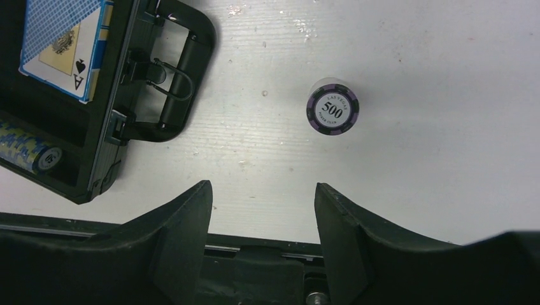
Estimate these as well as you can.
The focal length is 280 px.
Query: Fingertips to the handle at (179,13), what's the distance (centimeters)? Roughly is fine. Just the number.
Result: 18
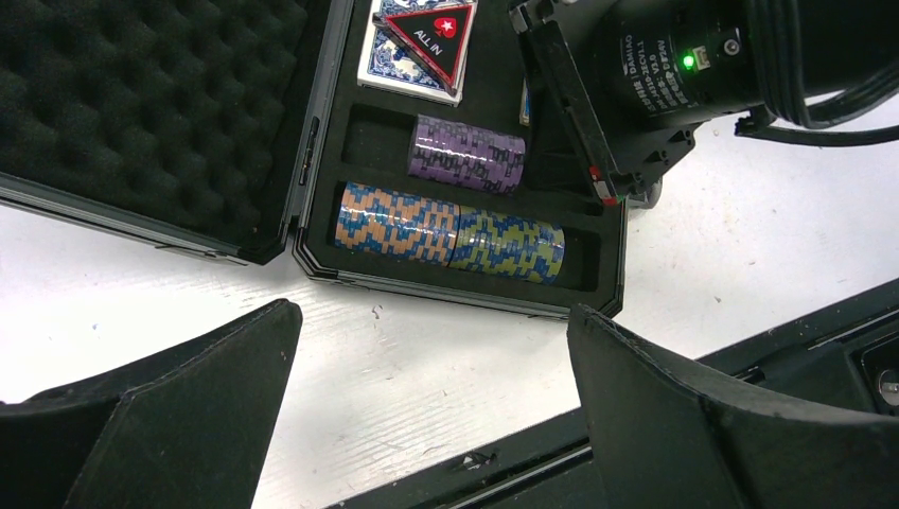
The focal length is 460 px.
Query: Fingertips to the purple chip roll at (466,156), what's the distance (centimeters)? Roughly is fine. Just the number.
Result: 15
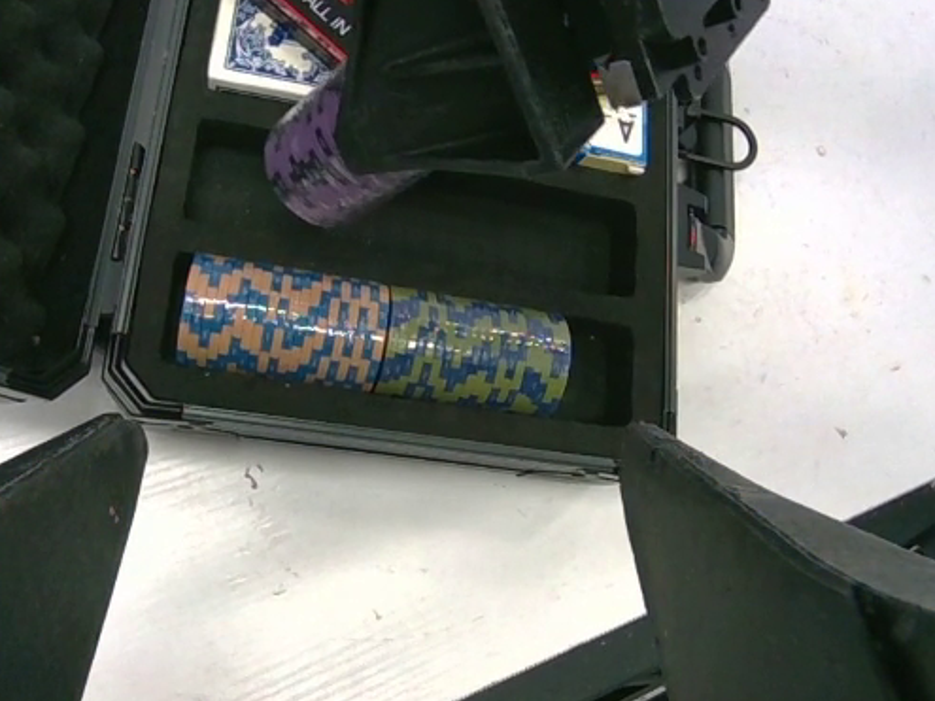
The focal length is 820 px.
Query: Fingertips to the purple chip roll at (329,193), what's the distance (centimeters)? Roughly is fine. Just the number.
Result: 11
